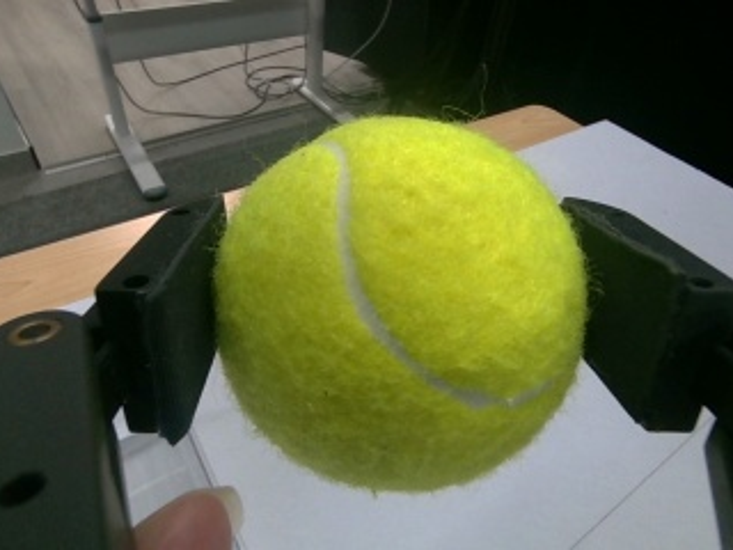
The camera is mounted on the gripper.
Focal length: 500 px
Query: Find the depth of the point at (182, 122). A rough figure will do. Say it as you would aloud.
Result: seventy-four inches
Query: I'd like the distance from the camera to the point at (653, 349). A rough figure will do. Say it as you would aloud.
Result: three inches
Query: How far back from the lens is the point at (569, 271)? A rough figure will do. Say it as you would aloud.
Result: three inches
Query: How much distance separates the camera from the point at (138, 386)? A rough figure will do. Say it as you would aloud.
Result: three inches
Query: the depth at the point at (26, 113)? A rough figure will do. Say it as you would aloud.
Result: seventy-one inches
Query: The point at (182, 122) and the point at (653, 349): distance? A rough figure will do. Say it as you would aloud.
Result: eighty inches
